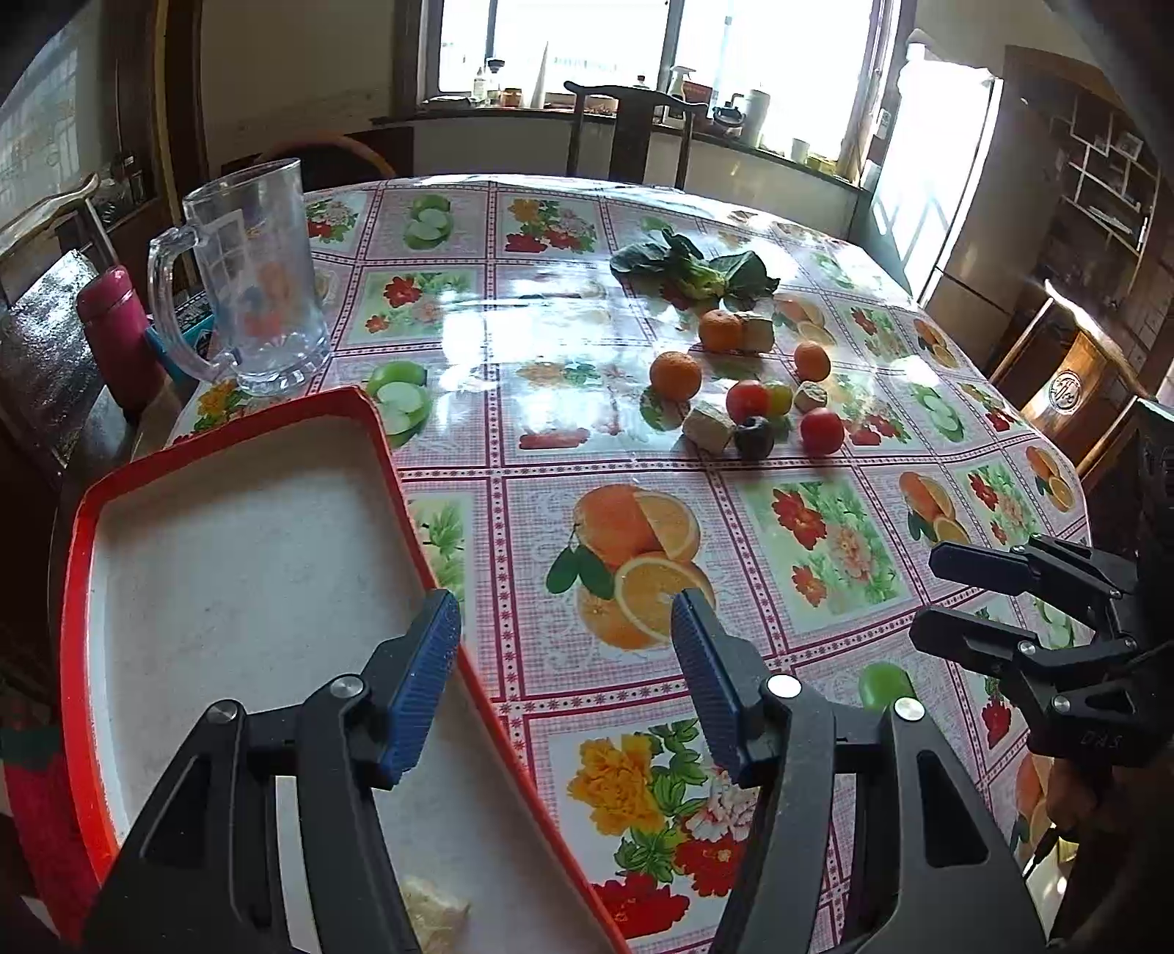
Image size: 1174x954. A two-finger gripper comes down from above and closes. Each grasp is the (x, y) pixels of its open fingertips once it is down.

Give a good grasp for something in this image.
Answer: [[782, 420], [850, 459]]

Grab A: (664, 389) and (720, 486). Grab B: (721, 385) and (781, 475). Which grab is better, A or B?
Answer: B

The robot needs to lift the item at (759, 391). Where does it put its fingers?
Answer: [[719, 386], [776, 474]]

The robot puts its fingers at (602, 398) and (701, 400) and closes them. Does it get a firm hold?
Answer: No

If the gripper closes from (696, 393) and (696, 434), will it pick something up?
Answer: No

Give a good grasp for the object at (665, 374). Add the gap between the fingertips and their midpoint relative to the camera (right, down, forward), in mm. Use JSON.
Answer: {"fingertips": [[622, 379], [713, 381]], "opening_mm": 69, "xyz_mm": [72, -68, 295]}

